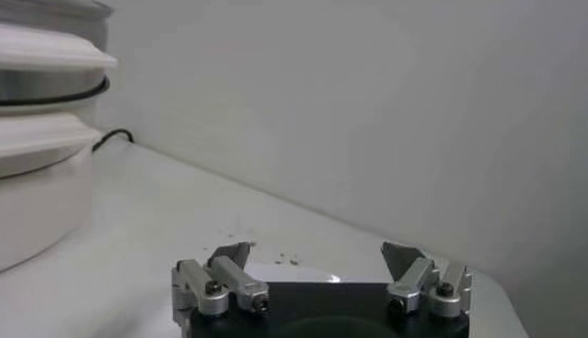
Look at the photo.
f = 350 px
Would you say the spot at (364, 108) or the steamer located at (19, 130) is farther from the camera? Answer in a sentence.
Ranking the spot at (364, 108) and the steamer located at (19, 130) by depth, the farther comes out as the spot at (364, 108).
